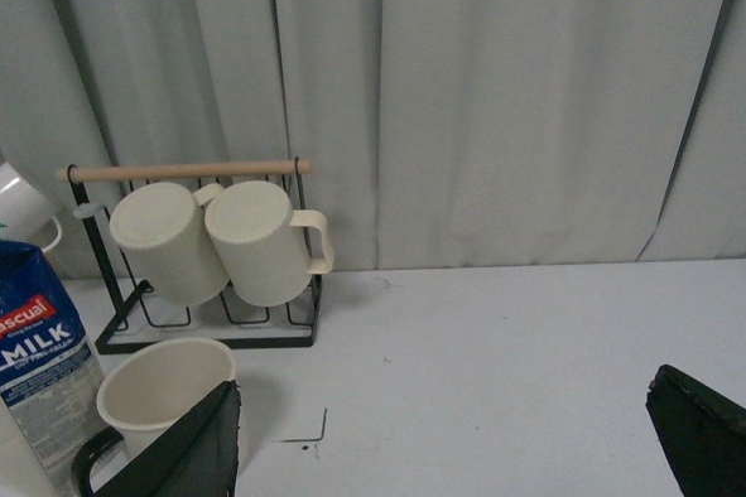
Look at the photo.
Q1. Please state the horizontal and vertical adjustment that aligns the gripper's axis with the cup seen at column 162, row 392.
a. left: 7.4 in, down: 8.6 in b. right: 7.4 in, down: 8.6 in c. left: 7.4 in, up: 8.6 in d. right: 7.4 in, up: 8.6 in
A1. a.

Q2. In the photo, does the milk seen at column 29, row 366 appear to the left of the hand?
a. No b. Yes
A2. b.

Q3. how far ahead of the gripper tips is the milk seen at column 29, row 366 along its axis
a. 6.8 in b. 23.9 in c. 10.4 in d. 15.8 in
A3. a.

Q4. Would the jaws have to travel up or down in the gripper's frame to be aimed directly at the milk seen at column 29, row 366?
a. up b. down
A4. b.

